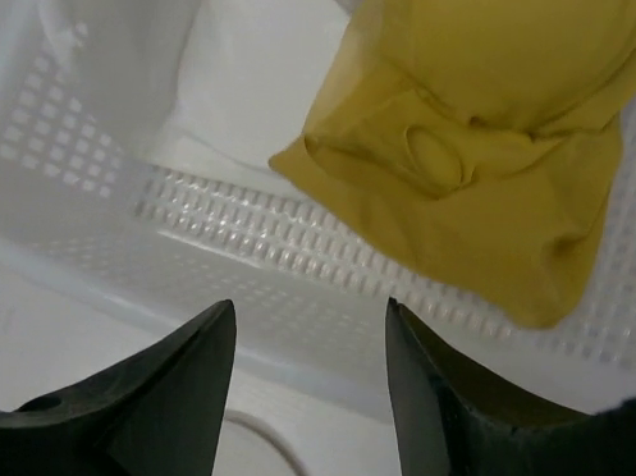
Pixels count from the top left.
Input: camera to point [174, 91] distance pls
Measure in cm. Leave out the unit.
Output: 32.8
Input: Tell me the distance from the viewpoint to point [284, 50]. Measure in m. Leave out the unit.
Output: 0.304
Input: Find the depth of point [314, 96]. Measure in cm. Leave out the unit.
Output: 29.3
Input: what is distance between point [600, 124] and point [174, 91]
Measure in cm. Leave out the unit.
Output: 24.9
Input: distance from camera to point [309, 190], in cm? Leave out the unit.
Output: 22.4
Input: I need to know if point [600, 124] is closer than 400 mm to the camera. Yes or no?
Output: yes
